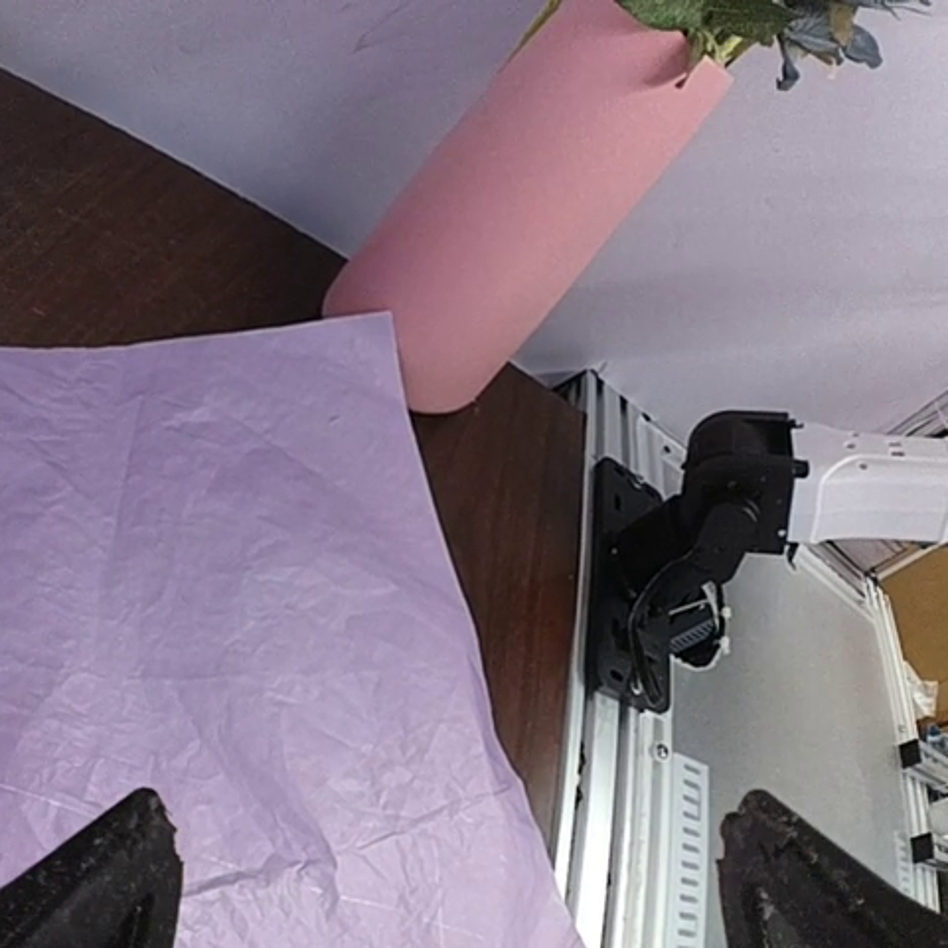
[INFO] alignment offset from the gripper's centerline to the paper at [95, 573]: 0.151 m to the left, then 0.050 m down
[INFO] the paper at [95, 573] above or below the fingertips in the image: above
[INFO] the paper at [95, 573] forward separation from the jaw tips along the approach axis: 0.155 m
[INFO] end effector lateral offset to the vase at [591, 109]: 0.064 m to the right
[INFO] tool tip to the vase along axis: 0.251 m
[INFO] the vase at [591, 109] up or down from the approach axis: up
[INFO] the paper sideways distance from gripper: 0.151 m to the left
